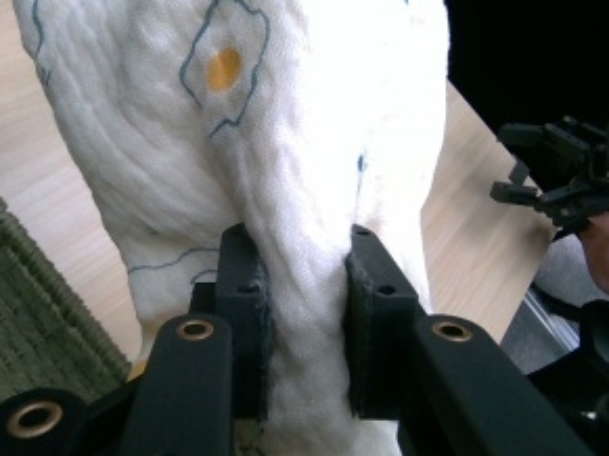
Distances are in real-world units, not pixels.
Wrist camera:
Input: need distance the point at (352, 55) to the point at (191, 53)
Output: 3.3 cm
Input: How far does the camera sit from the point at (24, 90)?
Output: 31.1 cm
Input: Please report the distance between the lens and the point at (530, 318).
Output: 156.2 cm
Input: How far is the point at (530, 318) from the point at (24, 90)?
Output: 161.2 cm
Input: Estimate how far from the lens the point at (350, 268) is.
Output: 8.9 cm
